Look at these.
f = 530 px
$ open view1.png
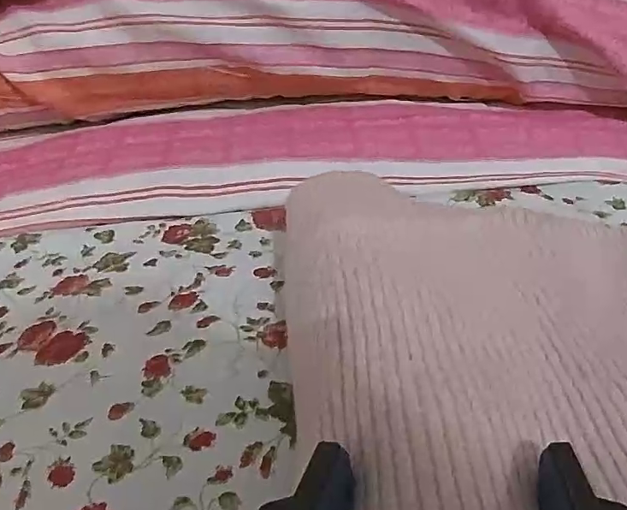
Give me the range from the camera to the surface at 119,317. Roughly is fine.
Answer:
0.23m
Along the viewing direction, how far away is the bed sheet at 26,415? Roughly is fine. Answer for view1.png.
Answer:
0.18m
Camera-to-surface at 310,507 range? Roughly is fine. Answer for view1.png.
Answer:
0.09m
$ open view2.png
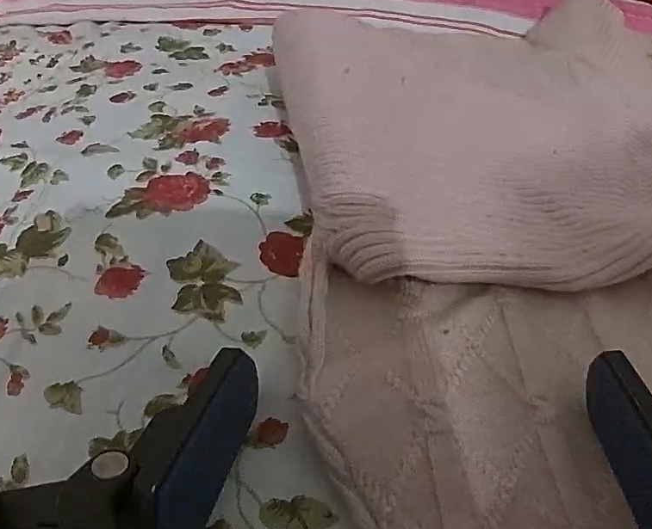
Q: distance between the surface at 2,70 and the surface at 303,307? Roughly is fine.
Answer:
0.23m
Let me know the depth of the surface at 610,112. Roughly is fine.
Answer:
0.20m
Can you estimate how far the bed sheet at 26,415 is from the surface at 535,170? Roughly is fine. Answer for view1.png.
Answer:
0.32m
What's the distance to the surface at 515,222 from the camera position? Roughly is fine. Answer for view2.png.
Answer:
0.14m
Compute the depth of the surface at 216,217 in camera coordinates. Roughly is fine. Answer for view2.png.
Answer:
0.16m
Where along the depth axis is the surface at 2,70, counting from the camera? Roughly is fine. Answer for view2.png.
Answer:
0.23m
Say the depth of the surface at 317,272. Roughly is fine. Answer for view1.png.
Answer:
0.19m
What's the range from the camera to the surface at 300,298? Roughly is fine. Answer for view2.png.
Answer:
0.14m
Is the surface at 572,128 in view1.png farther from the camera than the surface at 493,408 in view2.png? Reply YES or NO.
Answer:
YES
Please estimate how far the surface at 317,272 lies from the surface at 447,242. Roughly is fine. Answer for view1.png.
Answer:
0.05m
